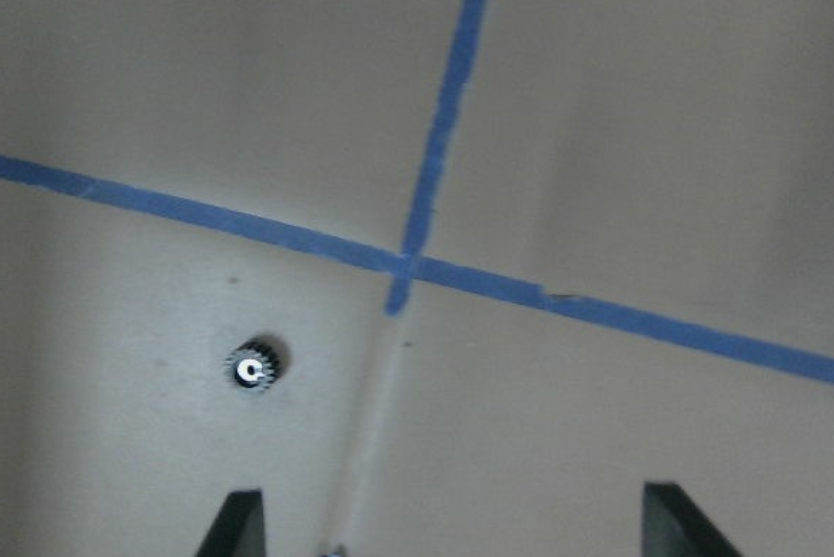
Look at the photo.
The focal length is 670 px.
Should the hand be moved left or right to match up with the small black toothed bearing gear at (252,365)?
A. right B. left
B
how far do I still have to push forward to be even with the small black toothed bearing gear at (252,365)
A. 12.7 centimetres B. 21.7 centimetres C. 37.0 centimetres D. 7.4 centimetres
A
